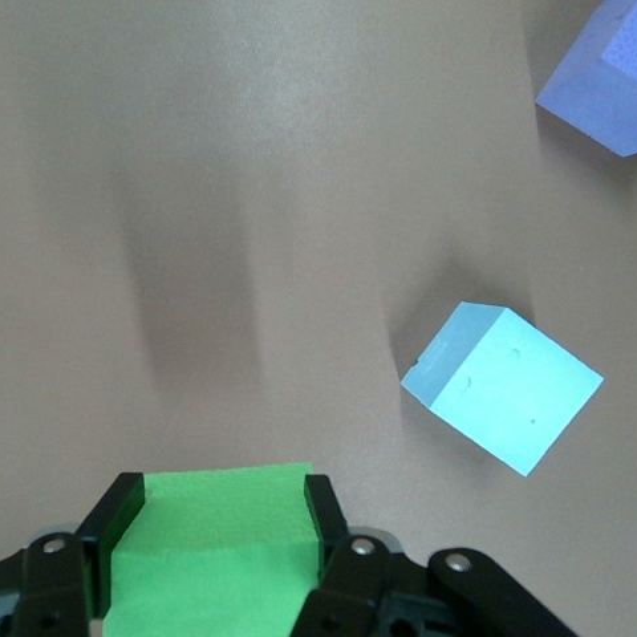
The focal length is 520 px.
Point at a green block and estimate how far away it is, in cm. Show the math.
Location: (216, 558)
Endpoints: (116, 550), (317, 550)
Size in the image = 317 - 116 = 201 px
Real size: about 5.0 cm
Depth = focal length * real size / size in the image = 520 * 5.0 / 201 = 12.9 cm
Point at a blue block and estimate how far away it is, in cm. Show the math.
Location: (491, 374)
Endpoints: (436, 335), (563, 427)
Size in the image = sqrt((563 - 436)^2 + (427 - 335)^2) = 157 px
Real size: about 7.9 cm
Depth = focal length * real size / size in the image = 520 * 7.9 / 157 = 26.2 cm
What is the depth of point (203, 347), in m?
0.31
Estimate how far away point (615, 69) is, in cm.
23.3
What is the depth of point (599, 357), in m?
0.30
